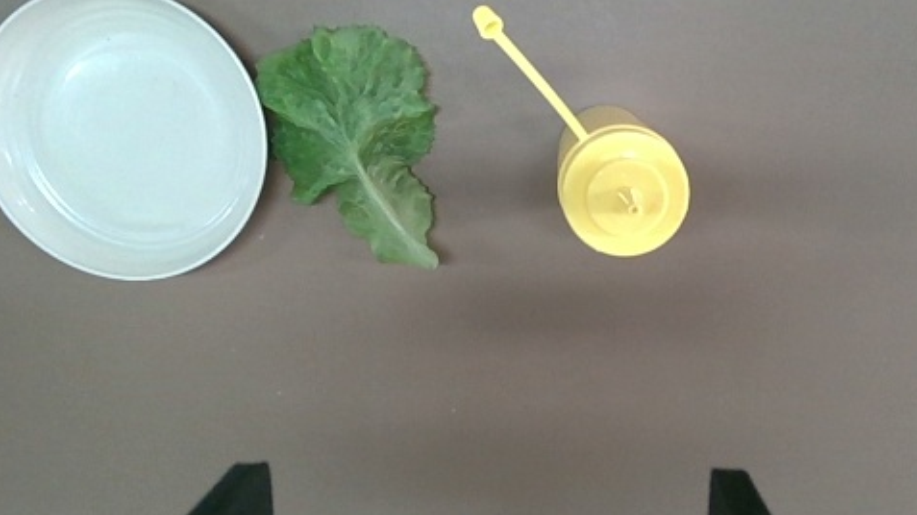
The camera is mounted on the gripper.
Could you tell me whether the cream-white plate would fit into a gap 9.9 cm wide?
no
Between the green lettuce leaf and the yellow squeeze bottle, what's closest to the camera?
the yellow squeeze bottle
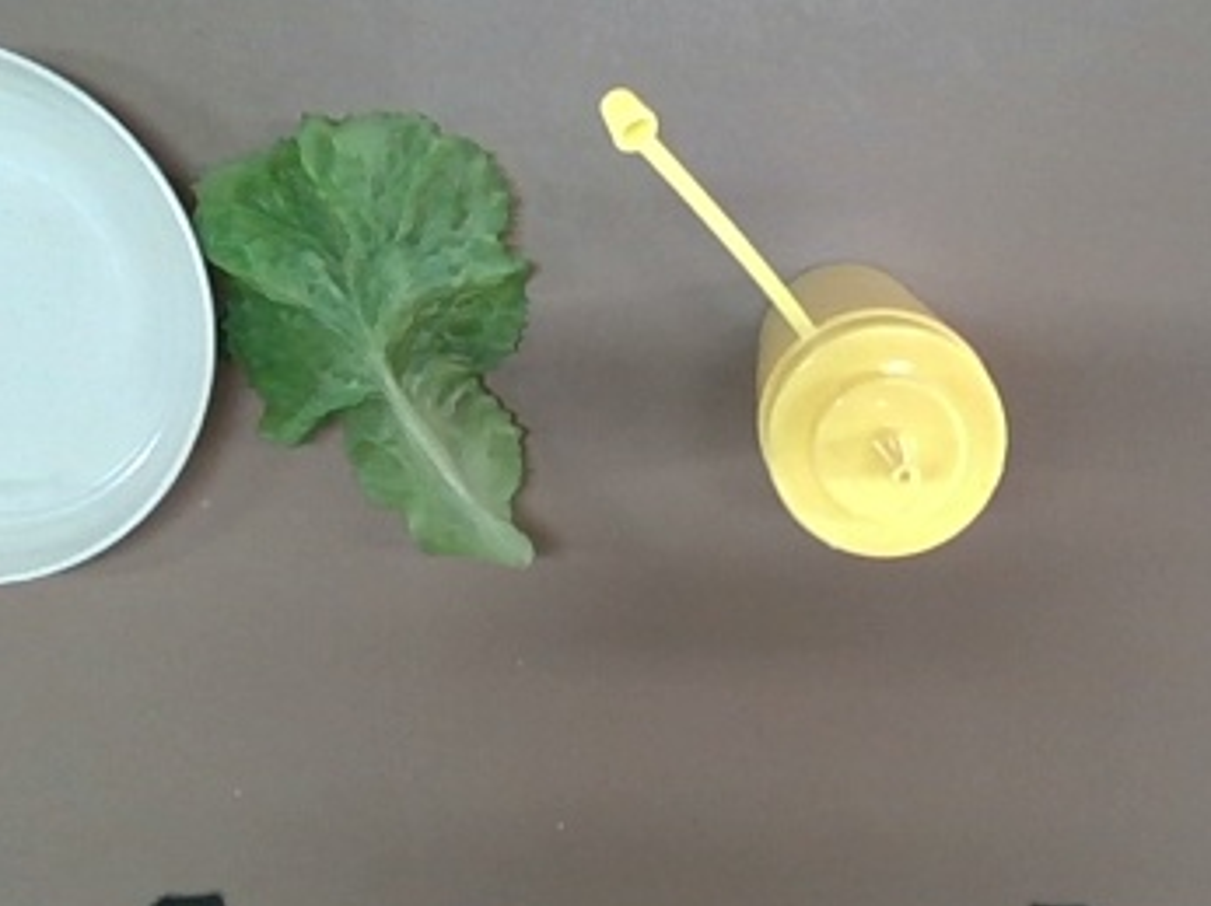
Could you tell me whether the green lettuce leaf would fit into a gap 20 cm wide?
yes
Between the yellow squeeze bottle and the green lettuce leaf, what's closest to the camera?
the yellow squeeze bottle
